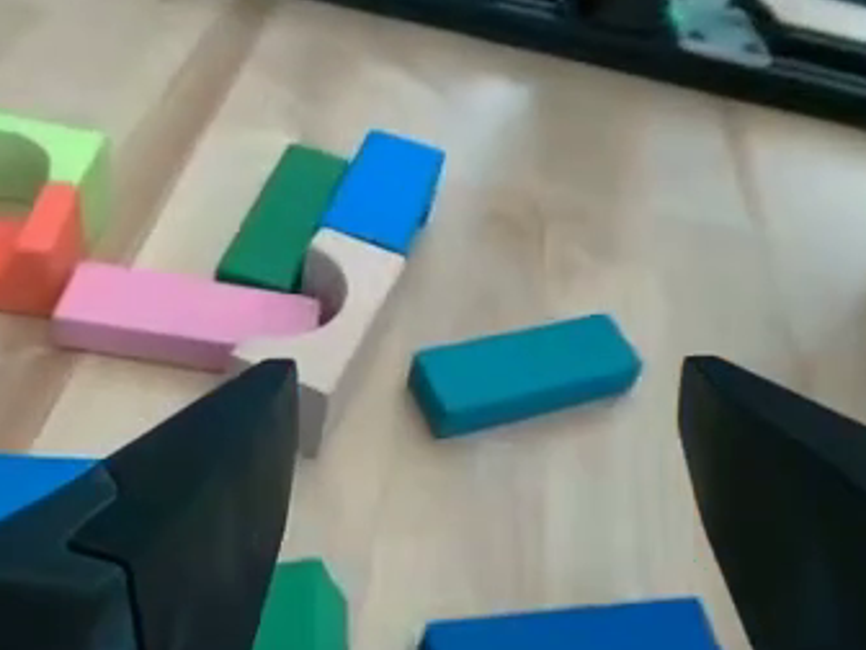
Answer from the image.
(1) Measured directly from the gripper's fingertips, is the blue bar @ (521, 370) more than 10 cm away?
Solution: yep
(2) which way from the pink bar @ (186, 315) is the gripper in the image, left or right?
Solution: right
